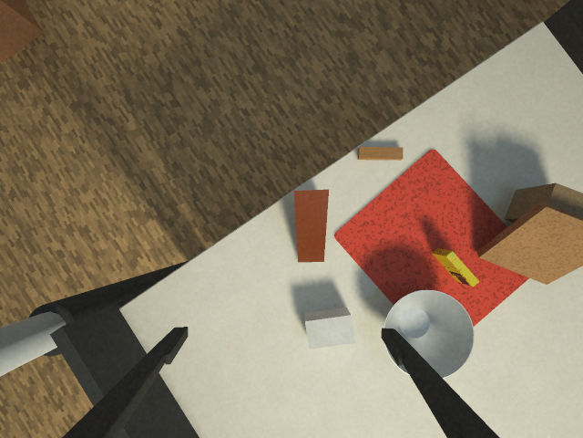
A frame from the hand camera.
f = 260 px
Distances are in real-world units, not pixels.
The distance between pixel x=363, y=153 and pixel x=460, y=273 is 9.6 inches.
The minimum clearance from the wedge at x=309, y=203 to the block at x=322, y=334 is 3.3 inches.
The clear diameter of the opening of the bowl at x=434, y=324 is 5.2 inches.
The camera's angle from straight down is 3 degrees.
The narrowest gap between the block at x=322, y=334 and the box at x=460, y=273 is 6.8 inches.
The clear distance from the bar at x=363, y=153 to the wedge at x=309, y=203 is 3.7 inches.
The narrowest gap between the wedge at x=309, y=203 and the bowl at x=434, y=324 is 5.0 inches.
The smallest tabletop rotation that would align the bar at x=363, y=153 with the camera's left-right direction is 1 degree.
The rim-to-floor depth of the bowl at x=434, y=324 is 1.9 inches.
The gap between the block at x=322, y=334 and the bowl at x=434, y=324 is 1.7 inches.
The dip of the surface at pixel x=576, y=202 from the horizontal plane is 0 degrees.
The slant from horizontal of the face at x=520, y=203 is 90 degrees.
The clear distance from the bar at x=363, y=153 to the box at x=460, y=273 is 6.4 inches.
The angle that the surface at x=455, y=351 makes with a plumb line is 40 degrees.
